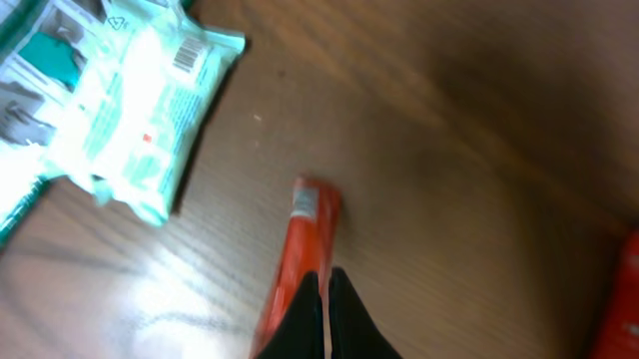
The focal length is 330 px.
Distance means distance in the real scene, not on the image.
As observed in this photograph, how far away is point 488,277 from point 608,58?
185 mm

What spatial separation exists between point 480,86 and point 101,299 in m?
0.301

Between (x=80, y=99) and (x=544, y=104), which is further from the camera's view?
(x=544, y=104)

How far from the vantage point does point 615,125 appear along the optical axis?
23.6cm

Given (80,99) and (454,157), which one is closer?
(80,99)

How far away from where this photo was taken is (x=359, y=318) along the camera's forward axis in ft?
0.213

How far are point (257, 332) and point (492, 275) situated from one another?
17.0cm

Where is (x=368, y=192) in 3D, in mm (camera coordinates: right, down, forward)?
(36, 10, 225)

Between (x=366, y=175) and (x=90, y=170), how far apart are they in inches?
6.84

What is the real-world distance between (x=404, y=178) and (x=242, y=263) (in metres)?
0.127

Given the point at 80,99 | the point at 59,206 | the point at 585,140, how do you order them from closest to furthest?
the point at 80,99
the point at 59,206
the point at 585,140

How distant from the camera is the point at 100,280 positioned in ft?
0.703

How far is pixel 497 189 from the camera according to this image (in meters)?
0.230

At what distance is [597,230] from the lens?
0.234m

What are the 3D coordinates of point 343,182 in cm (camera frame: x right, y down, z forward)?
(1.9, 0.3, 22.4)

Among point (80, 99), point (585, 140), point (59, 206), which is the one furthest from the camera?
point (585, 140)

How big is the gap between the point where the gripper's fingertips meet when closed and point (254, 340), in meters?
0.152

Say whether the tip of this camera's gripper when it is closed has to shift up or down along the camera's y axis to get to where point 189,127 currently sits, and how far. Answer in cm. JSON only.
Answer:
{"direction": "up", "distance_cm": 6.7}

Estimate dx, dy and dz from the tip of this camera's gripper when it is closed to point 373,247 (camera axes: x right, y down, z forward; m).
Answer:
(0.040, 0.014, 0.130)

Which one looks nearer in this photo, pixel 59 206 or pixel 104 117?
pixel 104 117

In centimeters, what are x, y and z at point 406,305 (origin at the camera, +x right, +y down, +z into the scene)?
(6.3, 8.9, 22.5)

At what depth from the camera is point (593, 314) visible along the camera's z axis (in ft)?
0.762

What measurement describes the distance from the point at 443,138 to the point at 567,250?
0.402 feet

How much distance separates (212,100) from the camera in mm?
212

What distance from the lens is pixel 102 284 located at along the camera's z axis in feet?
0.703

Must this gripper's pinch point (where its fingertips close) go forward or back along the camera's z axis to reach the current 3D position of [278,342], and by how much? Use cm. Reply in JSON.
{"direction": "back", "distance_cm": 3.6}

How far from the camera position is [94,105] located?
0.191 meters
